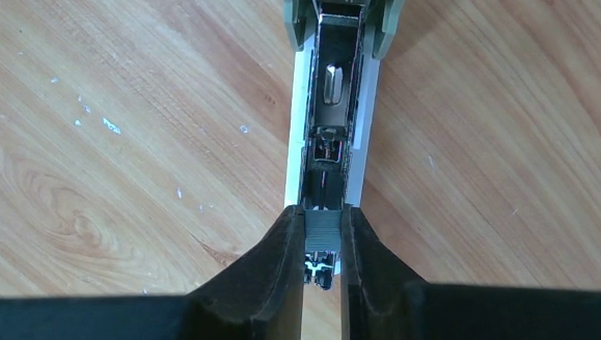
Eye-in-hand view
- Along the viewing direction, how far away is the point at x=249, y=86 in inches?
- 6.7 inches
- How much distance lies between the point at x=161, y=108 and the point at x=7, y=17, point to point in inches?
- 2.6 inches
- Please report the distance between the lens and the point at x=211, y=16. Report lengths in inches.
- 6.4 inches
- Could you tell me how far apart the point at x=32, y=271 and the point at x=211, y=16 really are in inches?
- 5.7 inches
